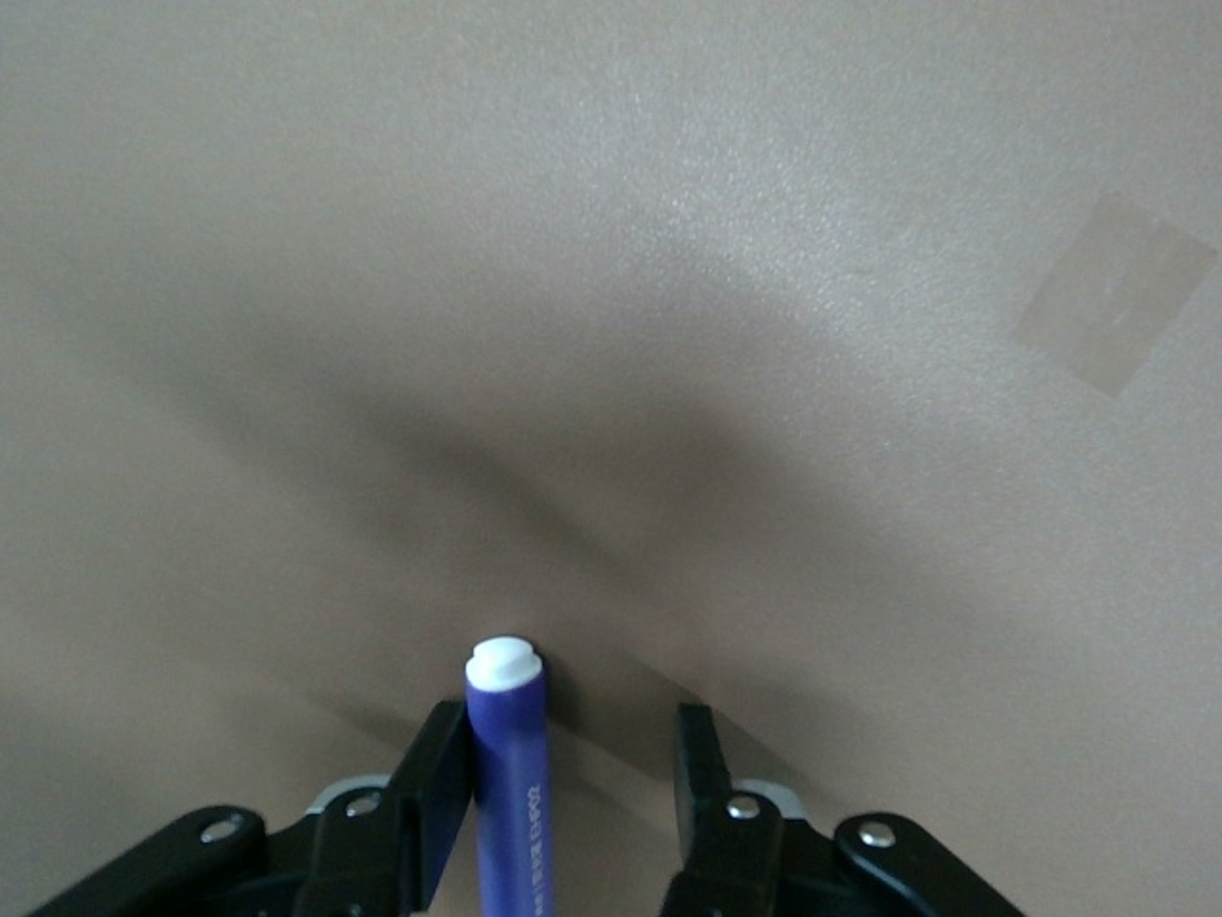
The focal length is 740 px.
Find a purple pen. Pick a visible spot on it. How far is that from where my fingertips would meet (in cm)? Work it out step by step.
Where the fingertips would meet: pixel (570, 746), depth ≈ 16.4 cm
Purple pen: pixel (510, 767), depth ≈ 14.3 cm
Ahead = object depth - fingertip depth = 14.3 - 16.4 = -2.1 cm
Right of the fingertips ≈ -1.0 cm
Down from the fingertips ≈ -0.4 cm
Distance = √(ahead² + right² + down²) = √((-2.1)² + (-1.0)² + (-0.4)²) = 2.4 cm
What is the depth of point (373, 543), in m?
0.149
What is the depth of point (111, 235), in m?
0.140
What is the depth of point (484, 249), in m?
0.135
